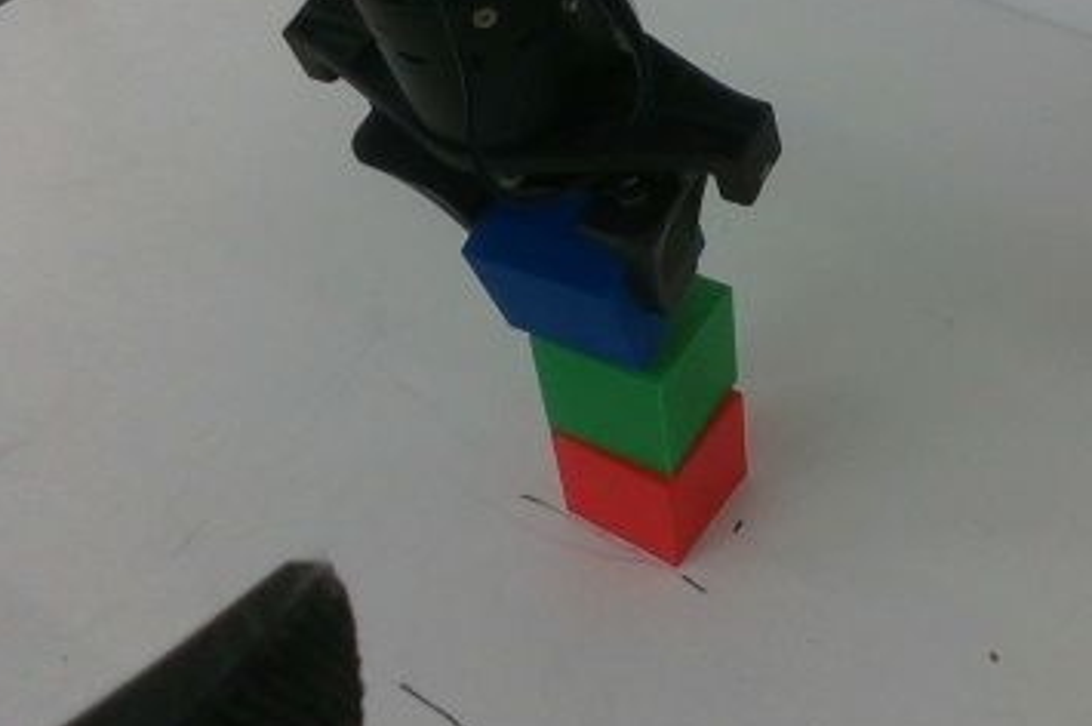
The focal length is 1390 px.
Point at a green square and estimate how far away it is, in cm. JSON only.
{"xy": [629, 410], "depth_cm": 45.9}
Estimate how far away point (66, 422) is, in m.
0.567
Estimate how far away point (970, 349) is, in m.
0.577
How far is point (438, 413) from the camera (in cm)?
56.3
